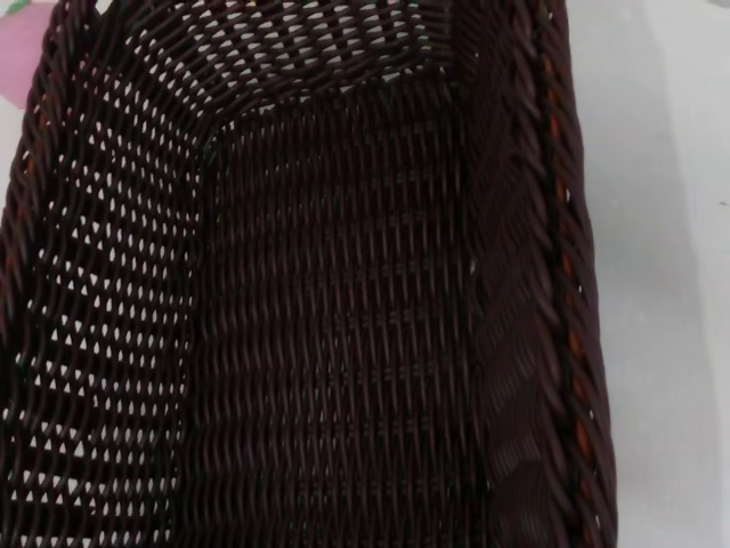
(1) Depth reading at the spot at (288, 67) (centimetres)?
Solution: 36.7
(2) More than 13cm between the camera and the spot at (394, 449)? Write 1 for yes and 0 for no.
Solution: 1
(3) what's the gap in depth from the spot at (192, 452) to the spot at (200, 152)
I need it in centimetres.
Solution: 5.6
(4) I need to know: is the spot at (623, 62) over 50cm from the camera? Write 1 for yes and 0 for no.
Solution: 0
